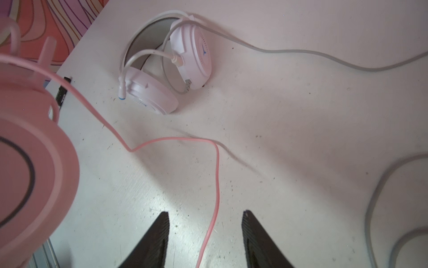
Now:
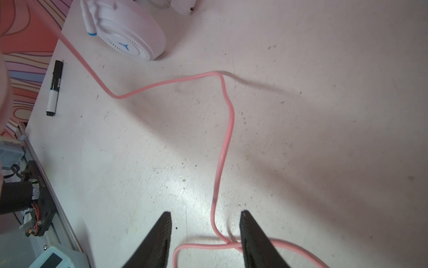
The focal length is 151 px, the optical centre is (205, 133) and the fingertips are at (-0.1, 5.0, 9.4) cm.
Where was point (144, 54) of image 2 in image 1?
[158, 112]
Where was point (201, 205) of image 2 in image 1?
[188, 251]
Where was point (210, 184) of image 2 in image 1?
[198, 234]
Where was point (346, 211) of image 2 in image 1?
out of view
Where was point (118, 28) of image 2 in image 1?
[143, 98]
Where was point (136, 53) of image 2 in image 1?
[152, 110]
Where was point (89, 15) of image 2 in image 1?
[124, 87]
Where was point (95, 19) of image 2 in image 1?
[127, 88]
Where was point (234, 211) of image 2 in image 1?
[214, 261]
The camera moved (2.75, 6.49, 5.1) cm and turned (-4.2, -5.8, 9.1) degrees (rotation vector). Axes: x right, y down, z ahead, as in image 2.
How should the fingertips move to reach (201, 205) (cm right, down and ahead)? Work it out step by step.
In image 1: (188, 251)
Lens distortion: small, but non-square pixels can throw off triangulation
Depth by eye: about 18.3 cm
Right of the camera: about -0.5 cm
Down from the camera: about 8.2 cm
Offset = (right, down, depth) - fingertips = (-0.5, 8.2, 18.3) - (-0.1, 5.0, 9.4) = (-0.4, 3.2, 8.9) cm
Between the fingers? no
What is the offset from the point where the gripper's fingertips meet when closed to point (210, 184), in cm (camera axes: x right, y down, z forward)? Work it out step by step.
In image 1: (198, 234)
Lens distortion: small, but non-square pixels can throw off triangulation
Depth by eye: about 18.2 cm
Right of the camera: about 0.6 cm
Down from the camera: about 5.8 cm
Offset = (right, down, depth) - fingertips = (0.6, 5.8, 18.2) - (-0.1, 5.0, 9.4) = (0.7, 0.8, 8.8) cm
Between the fingers? no
